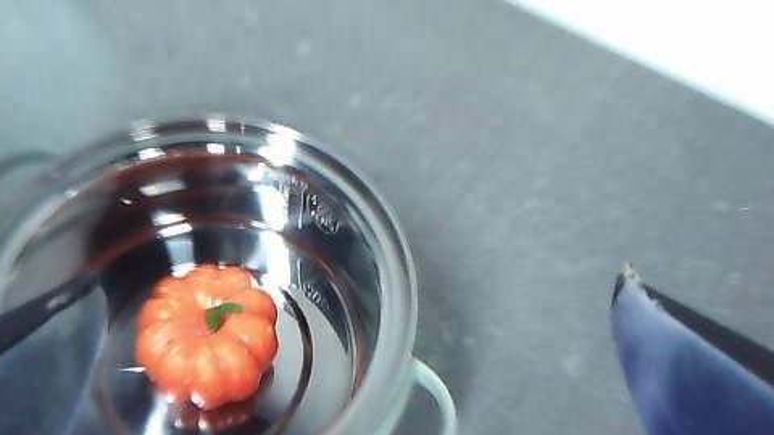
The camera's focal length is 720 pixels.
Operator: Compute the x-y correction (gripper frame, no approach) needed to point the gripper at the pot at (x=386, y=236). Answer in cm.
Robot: right 1.5, then down 12.4
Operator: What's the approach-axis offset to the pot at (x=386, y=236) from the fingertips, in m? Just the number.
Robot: 0.257
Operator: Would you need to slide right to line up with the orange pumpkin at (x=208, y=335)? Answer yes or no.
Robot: No.
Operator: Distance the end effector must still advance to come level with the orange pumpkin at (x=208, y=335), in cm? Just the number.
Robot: 21.8
